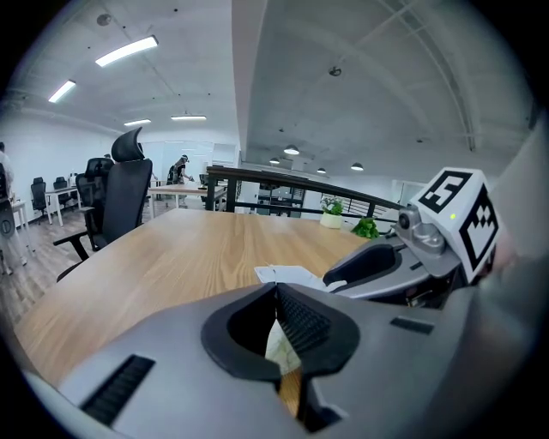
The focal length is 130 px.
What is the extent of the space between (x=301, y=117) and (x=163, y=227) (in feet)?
16.50

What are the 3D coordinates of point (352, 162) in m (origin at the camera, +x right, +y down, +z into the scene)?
(3.978, -2.921, 5.715)

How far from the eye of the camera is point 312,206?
7.83 meters

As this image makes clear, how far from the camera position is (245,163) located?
6.79m

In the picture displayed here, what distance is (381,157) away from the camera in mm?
4414

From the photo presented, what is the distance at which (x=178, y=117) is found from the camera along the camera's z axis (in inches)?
118.69

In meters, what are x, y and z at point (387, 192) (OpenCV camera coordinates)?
(4.635, -1.113, 4.259)

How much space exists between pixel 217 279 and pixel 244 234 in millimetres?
241

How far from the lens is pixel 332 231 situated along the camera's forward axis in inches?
25.64

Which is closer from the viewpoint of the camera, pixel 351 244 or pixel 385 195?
pixel 351 244

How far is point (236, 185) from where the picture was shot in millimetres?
881

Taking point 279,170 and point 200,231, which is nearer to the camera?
point 200,231

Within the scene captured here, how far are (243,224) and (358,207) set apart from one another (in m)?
6.89

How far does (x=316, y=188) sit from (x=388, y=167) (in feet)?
19.17

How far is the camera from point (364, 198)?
3.672 ft

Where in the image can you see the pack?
[281,347]

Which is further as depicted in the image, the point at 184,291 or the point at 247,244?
the point at 247,244

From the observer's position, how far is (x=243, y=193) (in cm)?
720.4
